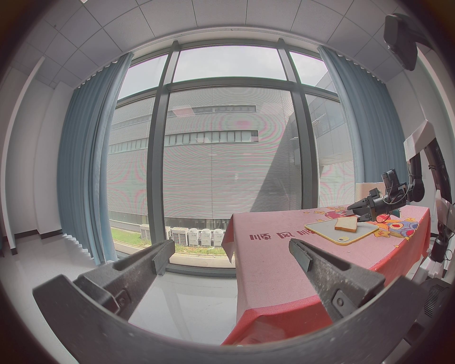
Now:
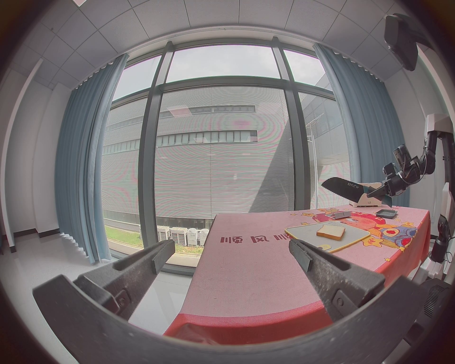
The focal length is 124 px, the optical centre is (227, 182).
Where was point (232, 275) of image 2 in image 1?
[277, 269]
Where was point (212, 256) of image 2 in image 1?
[248, 254]
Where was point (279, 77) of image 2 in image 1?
[285, 78]
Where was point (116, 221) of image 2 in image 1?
[116, 221]
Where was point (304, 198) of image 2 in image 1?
[312, 197]
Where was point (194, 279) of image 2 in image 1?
[242, 279]
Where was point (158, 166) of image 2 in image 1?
[164, 166]
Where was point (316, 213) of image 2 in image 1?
[327, 211]
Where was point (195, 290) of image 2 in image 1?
[250, 290]
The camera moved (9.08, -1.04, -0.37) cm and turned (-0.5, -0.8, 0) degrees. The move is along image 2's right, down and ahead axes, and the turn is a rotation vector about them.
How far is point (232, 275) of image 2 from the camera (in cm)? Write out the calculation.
In image 1: (277, 269)
Lens distortion: too large to triangulate
Depth by eye: about 20.7 cm
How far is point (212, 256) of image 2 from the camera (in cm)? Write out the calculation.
In image 1: (248, 254)
Lens distortion: too large to triangulate
Depth by eye: about 27.5 cm
